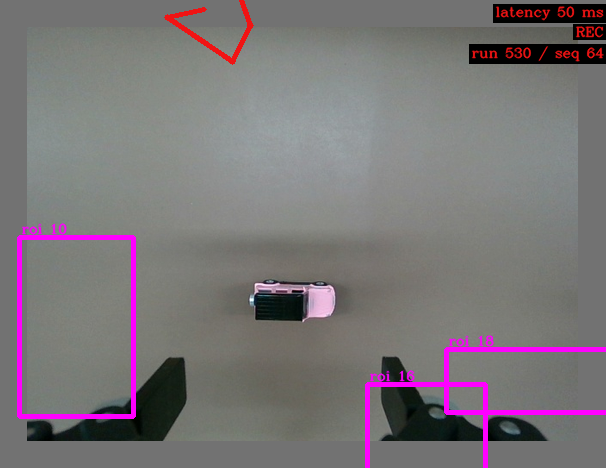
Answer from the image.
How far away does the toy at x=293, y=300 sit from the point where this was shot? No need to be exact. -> About 19 inches
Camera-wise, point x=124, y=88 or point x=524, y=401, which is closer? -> Point x=124, y=88
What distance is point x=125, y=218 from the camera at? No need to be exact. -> About 20 inches
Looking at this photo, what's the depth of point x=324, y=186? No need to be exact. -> About 20 inches
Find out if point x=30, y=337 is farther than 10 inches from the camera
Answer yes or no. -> Yes
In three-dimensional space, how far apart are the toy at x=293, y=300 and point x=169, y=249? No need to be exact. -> About 8 inches
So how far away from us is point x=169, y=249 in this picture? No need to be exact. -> About 21 inches
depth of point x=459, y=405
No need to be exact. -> About 22 inches
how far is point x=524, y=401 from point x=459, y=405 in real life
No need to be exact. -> About 4 inches
